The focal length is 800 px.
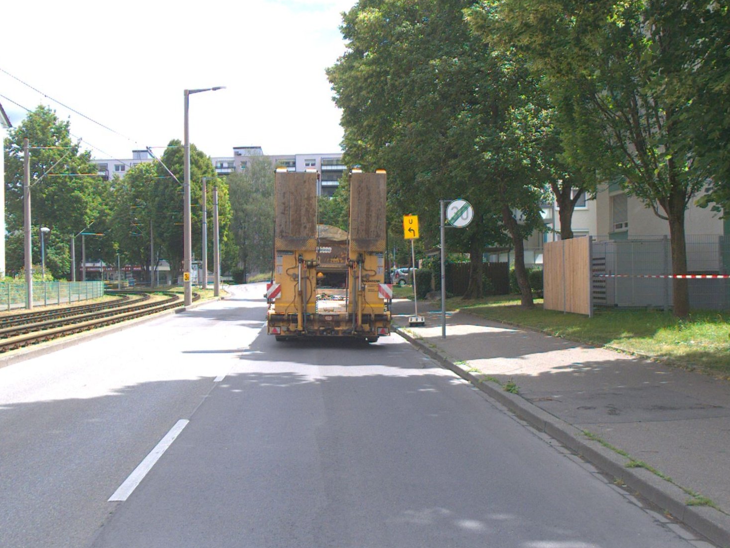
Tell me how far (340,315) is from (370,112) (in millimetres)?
17991

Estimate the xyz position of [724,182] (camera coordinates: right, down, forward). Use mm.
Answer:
(4573, -1112, 10422)

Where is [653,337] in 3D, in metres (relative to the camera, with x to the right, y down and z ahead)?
(5.32, 1.12, 15.08)

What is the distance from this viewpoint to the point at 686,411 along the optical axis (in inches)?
322

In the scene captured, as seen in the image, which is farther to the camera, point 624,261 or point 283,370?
point 624,261

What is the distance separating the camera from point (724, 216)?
359 inches

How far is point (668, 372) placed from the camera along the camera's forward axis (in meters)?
11.1

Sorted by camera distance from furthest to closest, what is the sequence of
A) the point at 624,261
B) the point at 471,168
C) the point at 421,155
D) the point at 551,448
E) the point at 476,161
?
1. the point at 471,168
2. the point at 421,155
3. the point at 476,161
4. the point at 624,261
5. the point at 551,448

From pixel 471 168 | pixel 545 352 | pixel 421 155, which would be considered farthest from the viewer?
pixel 471 168

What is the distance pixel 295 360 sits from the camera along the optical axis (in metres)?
14.5

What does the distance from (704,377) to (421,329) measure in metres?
10.6

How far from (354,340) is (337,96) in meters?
16.3

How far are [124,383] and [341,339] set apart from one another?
328 inches

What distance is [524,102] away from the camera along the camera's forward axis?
2395cm

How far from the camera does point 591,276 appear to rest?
23.2 meters

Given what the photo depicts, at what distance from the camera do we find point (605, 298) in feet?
73.0

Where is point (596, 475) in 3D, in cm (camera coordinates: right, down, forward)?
(178, 148, 629)

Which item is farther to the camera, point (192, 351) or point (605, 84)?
point (605, 84)

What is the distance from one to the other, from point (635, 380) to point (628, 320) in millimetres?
7606

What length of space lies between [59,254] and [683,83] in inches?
2815

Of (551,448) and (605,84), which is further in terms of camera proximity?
(605,84)

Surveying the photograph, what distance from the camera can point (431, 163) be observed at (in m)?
25.4

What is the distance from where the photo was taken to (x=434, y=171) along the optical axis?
2460cm
